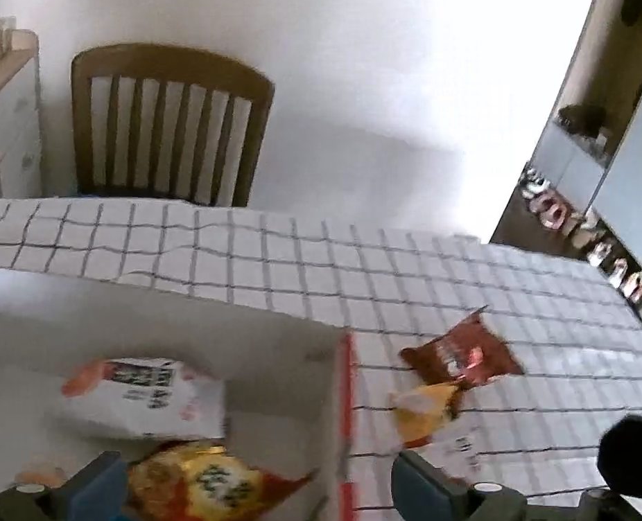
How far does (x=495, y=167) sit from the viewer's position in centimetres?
137.9

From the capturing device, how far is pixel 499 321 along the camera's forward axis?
564mm

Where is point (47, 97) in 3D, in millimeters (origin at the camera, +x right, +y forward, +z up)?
(-600, 1019, 392)

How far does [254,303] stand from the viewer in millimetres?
487

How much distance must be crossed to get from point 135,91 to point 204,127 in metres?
0.174

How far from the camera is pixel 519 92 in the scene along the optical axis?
123.6 centimetres

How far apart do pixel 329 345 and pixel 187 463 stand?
123 mm

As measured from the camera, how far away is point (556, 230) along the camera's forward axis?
257.0cm

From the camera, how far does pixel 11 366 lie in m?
0.353

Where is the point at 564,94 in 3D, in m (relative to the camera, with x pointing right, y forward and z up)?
(1.492, 2.810, 1.046)

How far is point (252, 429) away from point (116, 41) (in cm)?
94.3

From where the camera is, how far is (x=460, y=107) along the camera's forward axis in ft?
4.084

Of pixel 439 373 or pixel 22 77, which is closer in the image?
pixel 439 373

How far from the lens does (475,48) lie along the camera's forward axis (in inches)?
45.02

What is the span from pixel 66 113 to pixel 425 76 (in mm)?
835

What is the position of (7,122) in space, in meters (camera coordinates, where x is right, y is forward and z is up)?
(-0.565, 0.813, 0.277)

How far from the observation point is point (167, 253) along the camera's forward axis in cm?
50.9

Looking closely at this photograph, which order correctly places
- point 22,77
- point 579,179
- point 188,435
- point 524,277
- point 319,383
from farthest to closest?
point 579,179
point 22,77
point 524,277
point 319,383
point 188,435

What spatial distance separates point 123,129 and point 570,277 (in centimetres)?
94.6

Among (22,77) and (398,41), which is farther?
(398,41)

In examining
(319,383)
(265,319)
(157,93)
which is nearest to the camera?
(265,319)

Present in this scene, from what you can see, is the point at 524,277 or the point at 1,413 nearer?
the point at 1,413

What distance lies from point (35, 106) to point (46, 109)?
5.3 centimetres
